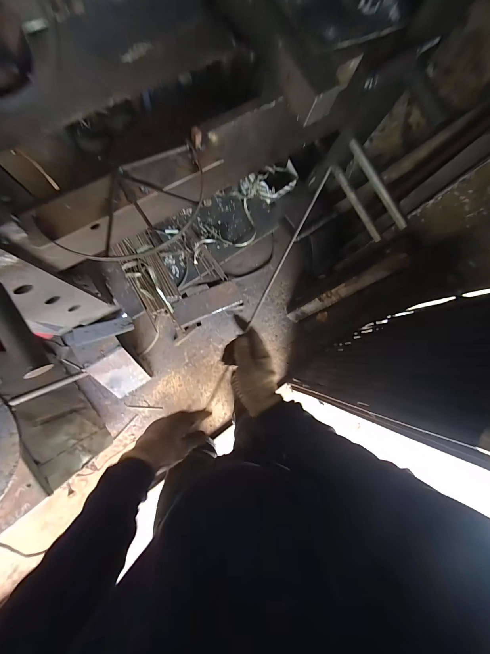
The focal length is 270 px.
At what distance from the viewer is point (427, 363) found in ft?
3.06

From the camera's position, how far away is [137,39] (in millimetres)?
480

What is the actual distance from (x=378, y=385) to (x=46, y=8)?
1.34 m

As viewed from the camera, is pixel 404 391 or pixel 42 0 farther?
pixel 404 391

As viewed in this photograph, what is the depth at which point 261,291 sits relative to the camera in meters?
1.34

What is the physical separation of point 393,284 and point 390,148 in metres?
0.47

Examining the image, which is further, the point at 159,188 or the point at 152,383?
the point at 152,383

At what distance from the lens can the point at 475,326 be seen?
73.8 centimetres

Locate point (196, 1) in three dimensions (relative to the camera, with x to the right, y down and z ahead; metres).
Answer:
(-0.083, -0.555, 0.463)

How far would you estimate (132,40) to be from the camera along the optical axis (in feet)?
1.57

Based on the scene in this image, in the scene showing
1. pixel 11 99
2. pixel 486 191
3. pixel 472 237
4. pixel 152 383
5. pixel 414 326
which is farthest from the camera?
pixel 152 383

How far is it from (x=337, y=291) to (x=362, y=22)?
76.0cm

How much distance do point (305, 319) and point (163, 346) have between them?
691mm

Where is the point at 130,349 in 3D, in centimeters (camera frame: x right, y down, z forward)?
(-47.6, 9.1, 112.6)

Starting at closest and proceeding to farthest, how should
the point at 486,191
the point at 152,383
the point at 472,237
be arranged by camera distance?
the point at 486,191 < the point at 472,237 < the point at 152,383

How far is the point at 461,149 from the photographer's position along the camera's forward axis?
69.7 centimetres

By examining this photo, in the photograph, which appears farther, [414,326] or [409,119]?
[414,326]

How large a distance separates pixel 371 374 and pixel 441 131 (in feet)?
2.85

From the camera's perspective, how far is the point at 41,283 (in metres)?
0.48

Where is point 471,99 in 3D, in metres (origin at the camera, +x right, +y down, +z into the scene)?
(0.574, -0.578, 0.689)

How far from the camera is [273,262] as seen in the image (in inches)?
53.87

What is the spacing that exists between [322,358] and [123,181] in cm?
116.4

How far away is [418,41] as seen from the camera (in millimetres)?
438
